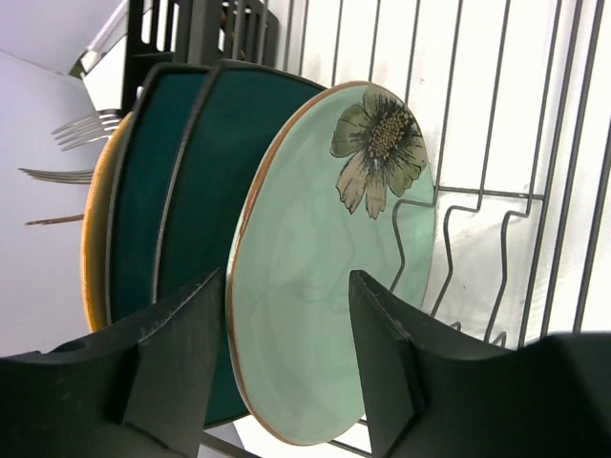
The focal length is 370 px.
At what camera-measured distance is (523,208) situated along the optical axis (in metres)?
0.27

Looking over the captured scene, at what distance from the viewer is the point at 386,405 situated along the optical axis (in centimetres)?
9.0

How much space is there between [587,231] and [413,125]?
143 mm

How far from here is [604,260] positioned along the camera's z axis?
249 mm

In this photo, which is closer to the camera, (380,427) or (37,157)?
(380,427)

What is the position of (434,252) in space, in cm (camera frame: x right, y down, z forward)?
(10.4, 1.4, 29.1)

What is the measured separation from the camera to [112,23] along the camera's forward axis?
430 millimetres

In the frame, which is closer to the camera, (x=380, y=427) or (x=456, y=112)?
(x=380, y=427)

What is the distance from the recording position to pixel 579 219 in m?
0.25

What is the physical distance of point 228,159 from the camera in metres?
0.16

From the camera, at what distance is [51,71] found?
451 mm

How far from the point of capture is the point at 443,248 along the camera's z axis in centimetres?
28.9

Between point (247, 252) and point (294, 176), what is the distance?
0.134 feet

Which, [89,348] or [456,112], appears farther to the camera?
[456,112]

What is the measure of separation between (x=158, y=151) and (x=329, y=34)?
0.734ft

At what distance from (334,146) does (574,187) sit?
0.613 ft

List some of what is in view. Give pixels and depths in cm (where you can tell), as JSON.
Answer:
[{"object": "black slotted cutlery basket", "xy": [200, 29], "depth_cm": 24.4}, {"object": "black wire dish rack", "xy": [516, 200]}, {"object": "pale green flower plate", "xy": [325, 277], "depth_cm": 18.6}]

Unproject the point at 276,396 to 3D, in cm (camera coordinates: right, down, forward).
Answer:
(-1.1, 7.0, 16.0)
